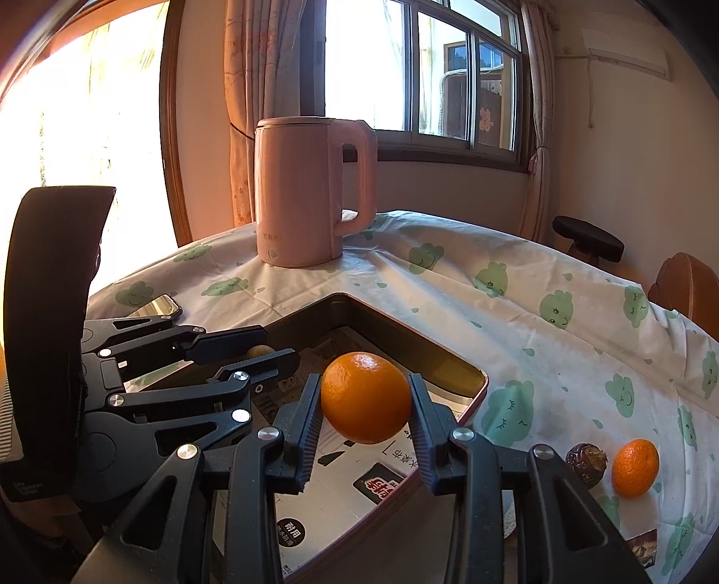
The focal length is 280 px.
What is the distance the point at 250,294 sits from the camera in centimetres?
32.3

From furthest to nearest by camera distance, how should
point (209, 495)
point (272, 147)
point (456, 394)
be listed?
point (272, 147) > point (456, 394) > point (209, 495)

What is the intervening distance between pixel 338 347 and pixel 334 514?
0.470 ft

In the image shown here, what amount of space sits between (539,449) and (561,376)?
0.199 meters

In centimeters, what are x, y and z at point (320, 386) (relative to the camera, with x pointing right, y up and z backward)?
(-1.7, -3.2, -11.0)

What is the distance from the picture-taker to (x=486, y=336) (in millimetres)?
245

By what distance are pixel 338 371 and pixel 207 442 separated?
5.7 centimetres

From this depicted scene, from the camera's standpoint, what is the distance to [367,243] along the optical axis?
16.68 inches

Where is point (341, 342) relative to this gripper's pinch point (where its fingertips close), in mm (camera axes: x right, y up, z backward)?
(-20, 7, -117)

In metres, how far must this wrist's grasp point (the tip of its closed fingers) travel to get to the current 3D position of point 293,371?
0.050

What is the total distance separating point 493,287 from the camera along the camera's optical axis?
31.9 cm

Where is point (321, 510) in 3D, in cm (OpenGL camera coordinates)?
(-2.4, -11.6, -12.8)

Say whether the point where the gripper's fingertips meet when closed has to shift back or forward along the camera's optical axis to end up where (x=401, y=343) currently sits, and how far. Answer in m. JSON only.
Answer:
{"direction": "forward", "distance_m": 0.084}

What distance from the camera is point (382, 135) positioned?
1130mm

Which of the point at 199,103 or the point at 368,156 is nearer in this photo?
the point at 368,156

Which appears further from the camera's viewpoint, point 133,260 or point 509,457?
point 133,260

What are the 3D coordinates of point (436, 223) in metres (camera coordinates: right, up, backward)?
(0.109, 0.127, -0.383)

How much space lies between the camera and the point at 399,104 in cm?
112.4

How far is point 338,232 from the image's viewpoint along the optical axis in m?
0.386

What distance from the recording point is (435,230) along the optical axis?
37.4 centimetres

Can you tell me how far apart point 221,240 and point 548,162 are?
2321 millimetres

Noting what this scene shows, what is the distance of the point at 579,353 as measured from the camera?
0.227 metres

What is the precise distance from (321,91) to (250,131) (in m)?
0.383

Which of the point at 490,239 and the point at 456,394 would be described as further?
the point at 490,239

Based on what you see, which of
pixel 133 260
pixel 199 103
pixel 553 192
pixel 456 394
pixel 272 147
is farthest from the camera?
pixel 553 192

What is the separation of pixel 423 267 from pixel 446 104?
1533mm

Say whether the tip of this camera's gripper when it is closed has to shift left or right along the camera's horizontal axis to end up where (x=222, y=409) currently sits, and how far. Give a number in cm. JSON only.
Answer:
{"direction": "left", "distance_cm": 6.1}
